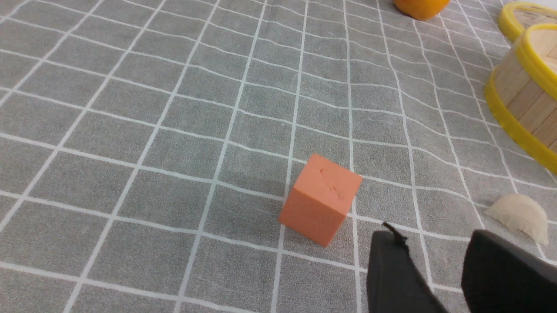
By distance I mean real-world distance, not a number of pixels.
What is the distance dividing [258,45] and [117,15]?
4.98 inches

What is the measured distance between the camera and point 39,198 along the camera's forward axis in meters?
0.209

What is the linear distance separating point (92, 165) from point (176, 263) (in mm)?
81

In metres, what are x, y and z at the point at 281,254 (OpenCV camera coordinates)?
(0.000, 0.053, 0.225)

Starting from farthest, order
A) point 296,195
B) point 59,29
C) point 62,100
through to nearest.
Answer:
point 59,29 > point 62,100 > point 296,195

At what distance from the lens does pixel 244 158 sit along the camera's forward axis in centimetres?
27.0

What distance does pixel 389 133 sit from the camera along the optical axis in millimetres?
336

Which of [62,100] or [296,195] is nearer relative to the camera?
[296,195]

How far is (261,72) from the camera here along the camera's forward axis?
0.347 meters

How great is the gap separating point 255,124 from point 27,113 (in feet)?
0.486

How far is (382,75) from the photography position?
0.399 meters

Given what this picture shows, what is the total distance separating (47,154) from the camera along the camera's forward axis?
0.230 m

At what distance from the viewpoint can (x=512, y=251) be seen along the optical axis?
102mm

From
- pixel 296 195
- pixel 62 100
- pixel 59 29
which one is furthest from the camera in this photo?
pixel 59 29

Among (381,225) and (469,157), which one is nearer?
(381,225)

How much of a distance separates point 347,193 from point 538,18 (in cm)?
56.4

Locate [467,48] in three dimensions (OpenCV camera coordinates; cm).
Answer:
(23.5, -14.3, 50.0)

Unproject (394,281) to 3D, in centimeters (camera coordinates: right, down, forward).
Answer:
(2.5, 2.7, 8.8)

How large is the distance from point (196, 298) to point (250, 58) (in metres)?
0.228

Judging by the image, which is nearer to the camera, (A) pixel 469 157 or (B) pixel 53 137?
(B) pixel 53 137

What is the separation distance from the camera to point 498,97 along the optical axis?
404 millimetres

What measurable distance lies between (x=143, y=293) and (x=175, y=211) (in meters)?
0.051

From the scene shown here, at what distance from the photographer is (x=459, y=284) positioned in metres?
0.115
